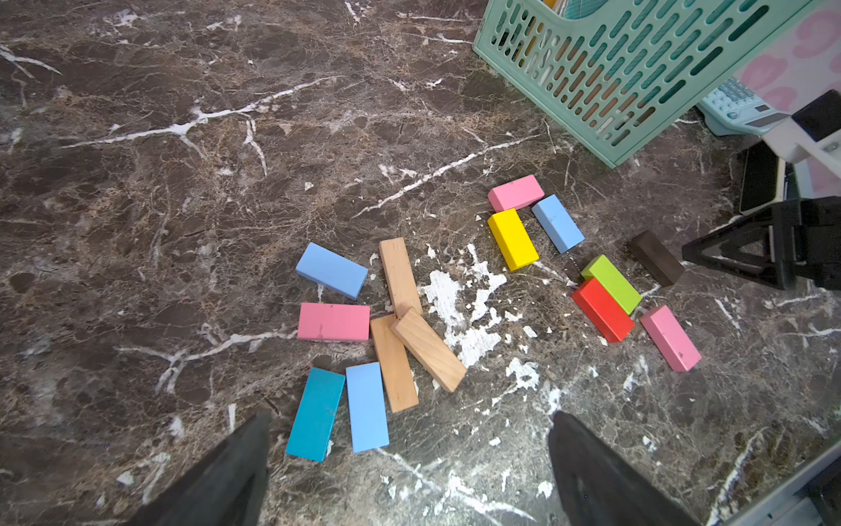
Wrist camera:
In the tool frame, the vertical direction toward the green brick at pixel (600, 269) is down.
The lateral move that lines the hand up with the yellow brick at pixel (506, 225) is 10.4 cm right.
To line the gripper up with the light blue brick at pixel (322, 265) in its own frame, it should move 8.2 cm left and 3.9 cm down.
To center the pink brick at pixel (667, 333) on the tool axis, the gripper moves 27.6 cm right and 11.8 cm down.
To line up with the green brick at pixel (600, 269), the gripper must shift right.
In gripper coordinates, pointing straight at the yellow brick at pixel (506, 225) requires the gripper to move down.
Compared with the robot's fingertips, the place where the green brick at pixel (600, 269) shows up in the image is higher.
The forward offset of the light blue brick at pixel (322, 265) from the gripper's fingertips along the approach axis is 18.1 cm.
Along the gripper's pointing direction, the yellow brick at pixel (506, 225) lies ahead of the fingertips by 24.1 cm.
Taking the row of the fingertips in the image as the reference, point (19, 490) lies below it.
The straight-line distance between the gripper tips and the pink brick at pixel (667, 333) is 35.3 cm.
